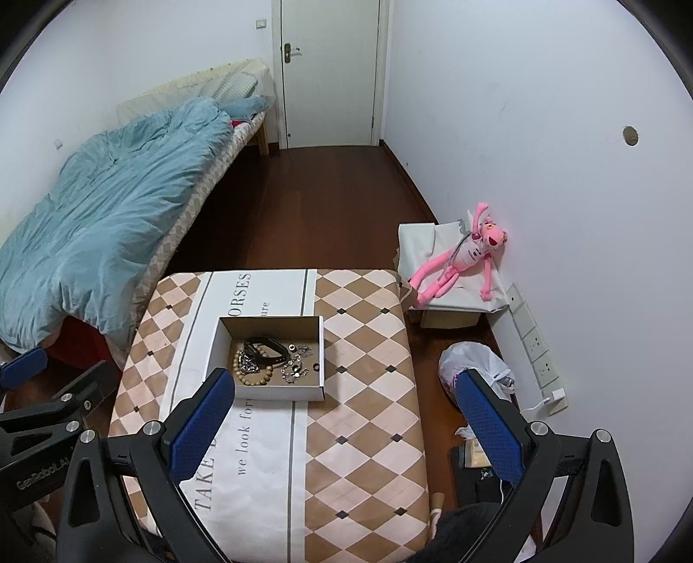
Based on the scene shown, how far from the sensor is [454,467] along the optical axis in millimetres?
652

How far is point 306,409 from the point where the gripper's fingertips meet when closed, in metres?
0.307

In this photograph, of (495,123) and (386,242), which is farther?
(386,242)

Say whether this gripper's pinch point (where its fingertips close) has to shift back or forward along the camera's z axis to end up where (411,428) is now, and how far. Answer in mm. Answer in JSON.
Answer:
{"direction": "forward", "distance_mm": 242}

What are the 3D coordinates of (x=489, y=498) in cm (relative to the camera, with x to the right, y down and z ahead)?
(45.4, 64.1, 55.9)

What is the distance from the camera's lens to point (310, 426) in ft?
1.225

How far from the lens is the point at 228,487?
0.297 m

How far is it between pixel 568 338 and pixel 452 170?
896 mm

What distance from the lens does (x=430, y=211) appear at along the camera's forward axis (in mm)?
1407

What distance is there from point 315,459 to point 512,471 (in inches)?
13.95

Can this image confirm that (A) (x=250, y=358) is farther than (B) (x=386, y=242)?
No

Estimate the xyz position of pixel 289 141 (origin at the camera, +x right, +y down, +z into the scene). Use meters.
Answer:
(-0.513, -1.422, 2.163)

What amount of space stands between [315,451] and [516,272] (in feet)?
2.570

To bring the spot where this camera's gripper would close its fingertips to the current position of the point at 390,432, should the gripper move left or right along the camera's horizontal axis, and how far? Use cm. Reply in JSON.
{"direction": "right", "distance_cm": 7.0}

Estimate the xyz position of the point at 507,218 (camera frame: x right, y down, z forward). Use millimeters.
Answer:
(546, -254, 748)

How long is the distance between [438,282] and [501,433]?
0.860m

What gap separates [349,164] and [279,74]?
1.046m

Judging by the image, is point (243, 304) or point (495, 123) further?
point (495, 123)

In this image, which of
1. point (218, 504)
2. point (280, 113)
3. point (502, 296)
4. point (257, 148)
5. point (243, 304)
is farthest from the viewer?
point (257, 148)

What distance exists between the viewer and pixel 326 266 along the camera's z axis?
4.045ft

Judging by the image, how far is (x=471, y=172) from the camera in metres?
0.922

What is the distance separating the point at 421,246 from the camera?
1.020 meters

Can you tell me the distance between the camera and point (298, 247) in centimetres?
130.8

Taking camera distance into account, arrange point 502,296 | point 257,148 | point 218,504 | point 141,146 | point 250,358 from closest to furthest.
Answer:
point 218,504 < point 250,358 < point 502,296 < point 141,146 < point 257,148

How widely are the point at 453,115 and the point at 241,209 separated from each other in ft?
4.306

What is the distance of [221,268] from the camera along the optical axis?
3.966 feet

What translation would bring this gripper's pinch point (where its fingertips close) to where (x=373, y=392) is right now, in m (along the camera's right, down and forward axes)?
(0.046, 0.122, 0.283)
